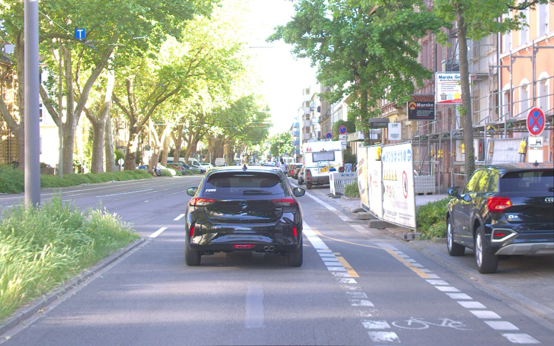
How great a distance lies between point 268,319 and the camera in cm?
968

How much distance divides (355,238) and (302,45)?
2283 centimetres

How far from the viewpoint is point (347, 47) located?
3854 centimetres

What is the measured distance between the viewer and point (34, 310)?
9.57 meters

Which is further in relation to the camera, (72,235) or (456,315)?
(72,235)

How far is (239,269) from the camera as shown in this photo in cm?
1392

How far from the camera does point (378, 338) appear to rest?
863 centimetres

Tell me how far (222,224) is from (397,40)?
26.1 m

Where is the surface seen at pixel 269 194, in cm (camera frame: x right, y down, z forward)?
(-8, 34, 1346)

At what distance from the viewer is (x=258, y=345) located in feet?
27.1

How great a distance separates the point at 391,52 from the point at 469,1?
16.9m

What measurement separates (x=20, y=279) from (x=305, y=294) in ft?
10.8

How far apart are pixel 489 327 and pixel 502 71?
90.7 ft

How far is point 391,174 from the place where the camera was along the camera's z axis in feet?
77.5

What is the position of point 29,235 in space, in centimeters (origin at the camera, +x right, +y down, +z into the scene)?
(-312, 83, 1257)

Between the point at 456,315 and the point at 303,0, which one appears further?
the point at 303,0

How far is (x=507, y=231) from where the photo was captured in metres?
13.1

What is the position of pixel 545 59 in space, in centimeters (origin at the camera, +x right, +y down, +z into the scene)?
(843, -342, 3083)

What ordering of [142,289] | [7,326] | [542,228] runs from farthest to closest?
[542,228]
[142,289]
[7,326]

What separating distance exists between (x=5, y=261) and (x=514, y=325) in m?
5.34

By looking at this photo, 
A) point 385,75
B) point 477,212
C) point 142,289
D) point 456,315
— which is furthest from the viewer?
point 385,75

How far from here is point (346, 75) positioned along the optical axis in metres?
39.4

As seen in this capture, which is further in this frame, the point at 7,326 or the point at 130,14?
the point at 130,14
